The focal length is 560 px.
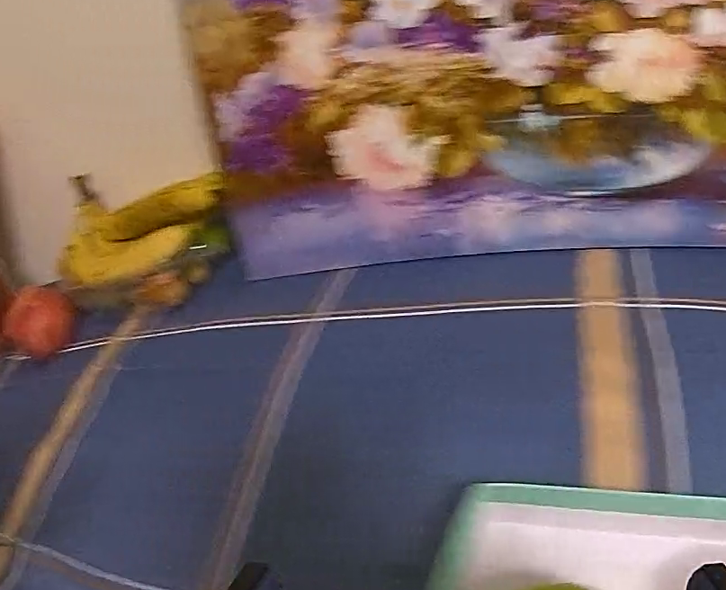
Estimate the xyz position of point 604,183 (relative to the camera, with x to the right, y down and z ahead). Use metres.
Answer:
(0.169, -0.087, 0.371)

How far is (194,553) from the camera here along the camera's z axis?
28.2 cm

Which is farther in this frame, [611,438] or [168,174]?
[168,174]

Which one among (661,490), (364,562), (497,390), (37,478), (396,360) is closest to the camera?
(661,490)

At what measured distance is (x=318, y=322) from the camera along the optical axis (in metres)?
0.415

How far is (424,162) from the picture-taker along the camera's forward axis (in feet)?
1.347

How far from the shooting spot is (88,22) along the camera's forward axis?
49.3 cm

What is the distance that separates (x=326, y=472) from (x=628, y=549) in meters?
0.168

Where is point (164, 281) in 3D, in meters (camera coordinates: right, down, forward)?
(-0.193, -0.021, 0.513)

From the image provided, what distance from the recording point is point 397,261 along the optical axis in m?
0.452

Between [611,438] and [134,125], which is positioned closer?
[611,438]

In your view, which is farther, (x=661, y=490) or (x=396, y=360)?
(x=396, y=360)

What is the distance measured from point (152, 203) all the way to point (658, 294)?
44.6 cm

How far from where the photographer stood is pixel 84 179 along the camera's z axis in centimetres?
56.5

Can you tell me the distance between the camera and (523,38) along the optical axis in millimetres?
348

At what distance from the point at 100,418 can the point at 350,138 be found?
0.973ft

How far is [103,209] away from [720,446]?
622 mm

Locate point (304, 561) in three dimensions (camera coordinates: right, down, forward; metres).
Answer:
(-0.034, 0.132, 0.257)

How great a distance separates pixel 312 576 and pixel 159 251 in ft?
1.153

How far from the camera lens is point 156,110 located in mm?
528

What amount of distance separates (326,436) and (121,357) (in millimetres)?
259

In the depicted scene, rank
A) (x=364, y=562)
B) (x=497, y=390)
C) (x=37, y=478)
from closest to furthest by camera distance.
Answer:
(x=364, y=562) → (x=497, y=390) → (x=37, y=478)

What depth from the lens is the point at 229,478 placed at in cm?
31.8
